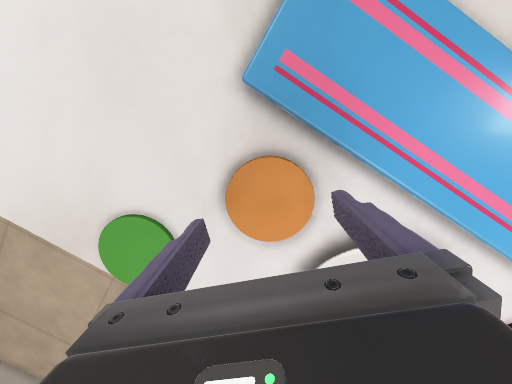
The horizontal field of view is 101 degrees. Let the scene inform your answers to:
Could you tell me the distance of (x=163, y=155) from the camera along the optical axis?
0.216 m

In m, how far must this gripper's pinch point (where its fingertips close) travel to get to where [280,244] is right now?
0.065

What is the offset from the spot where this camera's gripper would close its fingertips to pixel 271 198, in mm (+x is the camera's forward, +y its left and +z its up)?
(27, -5, 16)

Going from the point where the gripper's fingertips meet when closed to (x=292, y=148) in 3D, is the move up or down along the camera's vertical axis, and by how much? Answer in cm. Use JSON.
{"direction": "up", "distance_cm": 6.5}

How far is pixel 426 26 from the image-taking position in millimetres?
165

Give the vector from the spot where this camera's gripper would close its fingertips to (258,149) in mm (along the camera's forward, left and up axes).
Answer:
(26, 8, 65)

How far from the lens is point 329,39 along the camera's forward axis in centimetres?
17.1

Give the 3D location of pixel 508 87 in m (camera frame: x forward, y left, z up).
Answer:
(0.173, -0.206, 0.085)

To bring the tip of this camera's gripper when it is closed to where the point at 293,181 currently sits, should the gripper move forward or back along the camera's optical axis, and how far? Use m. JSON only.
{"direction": "forward", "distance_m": 0.021}

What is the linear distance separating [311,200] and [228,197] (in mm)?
82

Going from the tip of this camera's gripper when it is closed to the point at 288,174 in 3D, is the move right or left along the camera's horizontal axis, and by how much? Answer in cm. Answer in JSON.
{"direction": "right", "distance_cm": 2.1}

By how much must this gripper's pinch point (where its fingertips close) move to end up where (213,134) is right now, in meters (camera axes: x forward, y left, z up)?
(0.024, 0.052, 0.079)

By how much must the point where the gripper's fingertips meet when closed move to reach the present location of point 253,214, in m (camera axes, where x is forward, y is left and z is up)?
(0.032, 0.013, 0.000)

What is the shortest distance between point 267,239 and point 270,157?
3.36 inches

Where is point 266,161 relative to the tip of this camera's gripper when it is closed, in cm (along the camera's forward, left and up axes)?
(1.8, 0.0, 5.2)

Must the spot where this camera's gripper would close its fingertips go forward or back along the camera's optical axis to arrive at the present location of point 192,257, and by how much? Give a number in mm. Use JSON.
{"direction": "back", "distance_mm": 33}

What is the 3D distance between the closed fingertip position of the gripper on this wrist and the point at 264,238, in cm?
4.7

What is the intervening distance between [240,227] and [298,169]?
8.3 centimetres

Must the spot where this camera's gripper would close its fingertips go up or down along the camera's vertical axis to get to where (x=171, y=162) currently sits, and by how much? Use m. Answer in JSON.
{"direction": "up", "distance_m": 0.053}

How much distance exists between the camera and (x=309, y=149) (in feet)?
0.680
